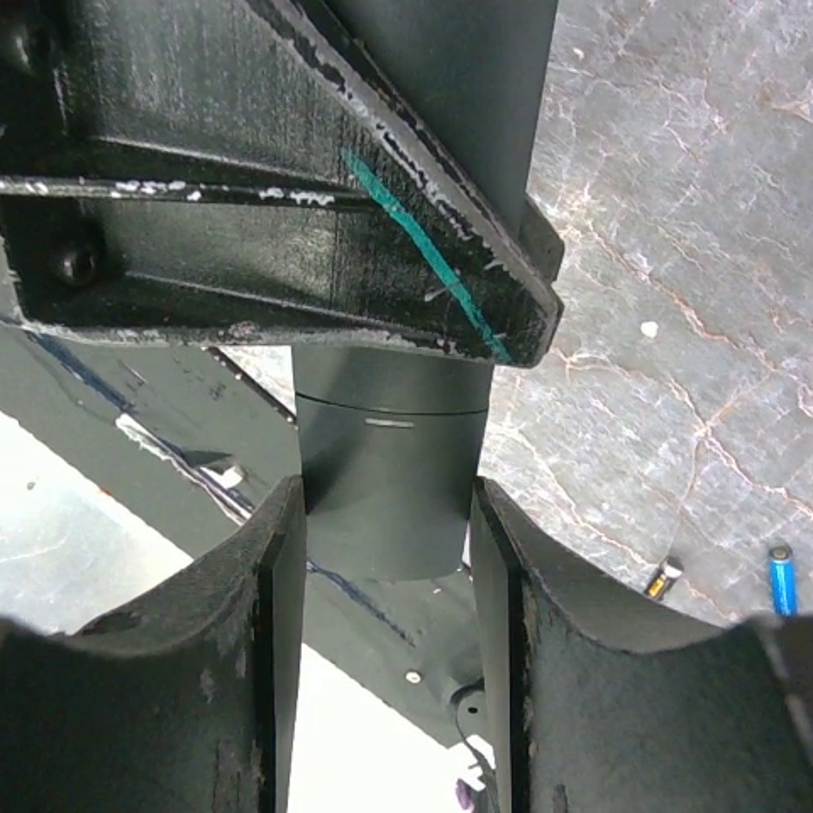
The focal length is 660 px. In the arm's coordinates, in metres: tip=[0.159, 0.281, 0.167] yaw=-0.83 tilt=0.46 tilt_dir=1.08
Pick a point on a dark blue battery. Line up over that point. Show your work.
Dark blue battery: at (781, 559)
Going straight down, the gripper lands at: (390, 488)
Error right in the image ≈ 0.164 m
Error up in the image ≈ -0.123 m
Image right, in the arm's axes = (cos(yaw), sin(yaw)) = (cos(-0.83), sin(-0.83)) = (0.675, -0.738)
Image up, in the arm's axes = (-sin(yaw), cos(yaw)) = (0.738, 0.675)
Move = error right * image right + error up * image up = 0.164 * (0.675, -0.738) + (-0.123) * (0.738, 0.675) = (0.020, -0.204) m
New position = tip + move = (0.159, 0.281) + (0.020, -0.204) = (0.179, 0.077) m
Length of the move = sqrt(0.020^2 + (-0.204)^2) = 0.205 m
Lined up already (within 0.02 m)? 0.205 >= 0.02, so no
